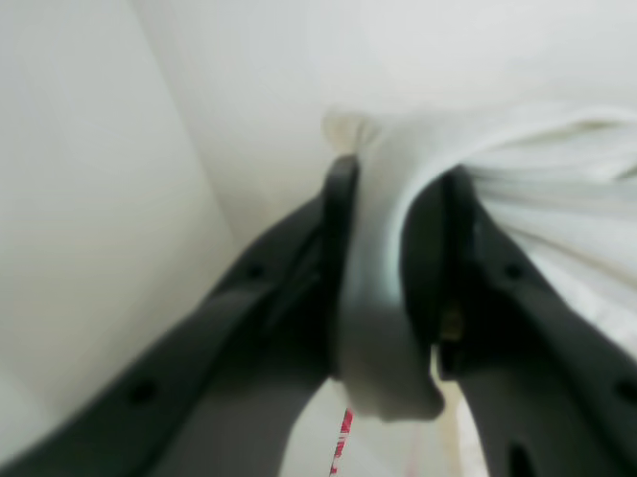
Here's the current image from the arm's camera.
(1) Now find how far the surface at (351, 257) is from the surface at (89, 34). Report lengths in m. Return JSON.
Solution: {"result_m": 0.537}
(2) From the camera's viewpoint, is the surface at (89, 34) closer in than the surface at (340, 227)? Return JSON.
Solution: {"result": false}
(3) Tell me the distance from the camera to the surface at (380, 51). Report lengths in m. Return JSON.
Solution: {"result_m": 0.514}
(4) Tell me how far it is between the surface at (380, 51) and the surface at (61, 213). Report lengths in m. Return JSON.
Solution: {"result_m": 0.344}
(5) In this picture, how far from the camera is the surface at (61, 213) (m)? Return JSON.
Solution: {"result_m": 0.533}
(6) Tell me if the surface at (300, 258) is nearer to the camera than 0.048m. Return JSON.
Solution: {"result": false}
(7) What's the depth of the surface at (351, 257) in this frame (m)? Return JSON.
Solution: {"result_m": 0.099}
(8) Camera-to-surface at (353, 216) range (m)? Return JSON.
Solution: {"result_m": 0.102}
